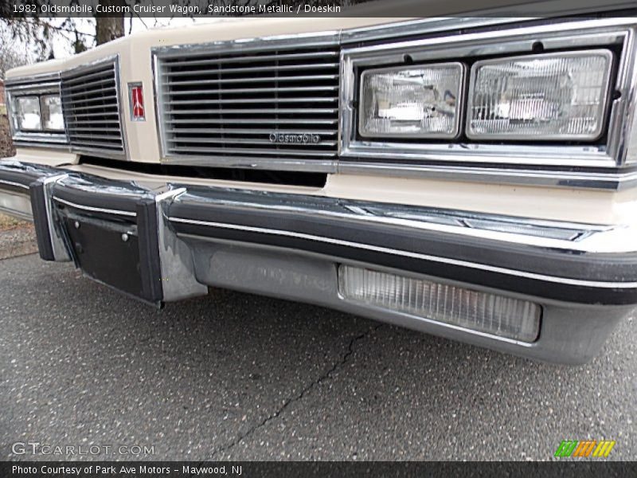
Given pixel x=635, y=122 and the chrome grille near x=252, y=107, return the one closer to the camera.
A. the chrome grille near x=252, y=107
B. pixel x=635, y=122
B

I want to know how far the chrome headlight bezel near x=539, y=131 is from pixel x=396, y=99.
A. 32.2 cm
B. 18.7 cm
B

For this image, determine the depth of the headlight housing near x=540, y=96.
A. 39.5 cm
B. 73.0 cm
B

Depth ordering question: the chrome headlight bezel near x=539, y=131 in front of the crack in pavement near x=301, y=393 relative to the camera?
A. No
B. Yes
B

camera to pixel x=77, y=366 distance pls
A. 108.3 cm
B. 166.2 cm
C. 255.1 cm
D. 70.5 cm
A

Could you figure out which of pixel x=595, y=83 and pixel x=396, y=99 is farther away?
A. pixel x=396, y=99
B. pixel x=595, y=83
A

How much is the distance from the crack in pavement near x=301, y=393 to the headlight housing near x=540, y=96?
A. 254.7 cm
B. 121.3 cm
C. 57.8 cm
C

